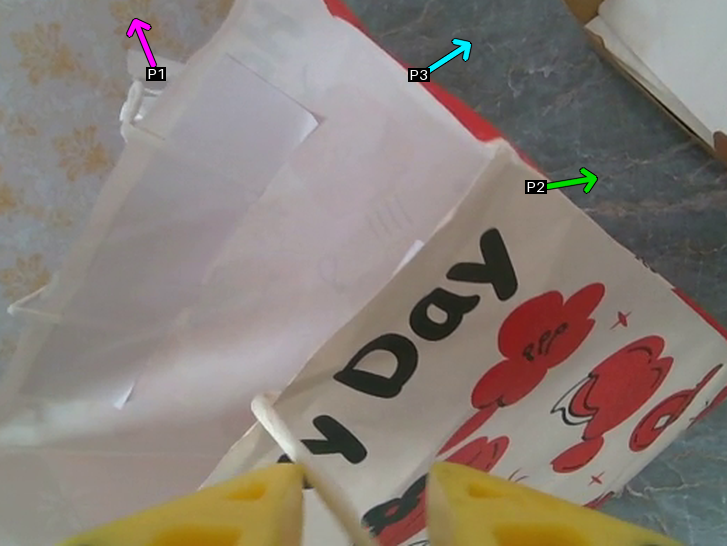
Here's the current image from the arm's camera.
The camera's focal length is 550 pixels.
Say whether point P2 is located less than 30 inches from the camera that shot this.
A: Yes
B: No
A
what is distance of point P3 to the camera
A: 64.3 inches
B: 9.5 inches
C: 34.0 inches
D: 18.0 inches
D
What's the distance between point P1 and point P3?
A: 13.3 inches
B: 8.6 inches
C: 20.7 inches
A
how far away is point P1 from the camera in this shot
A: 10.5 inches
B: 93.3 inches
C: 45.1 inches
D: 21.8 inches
D
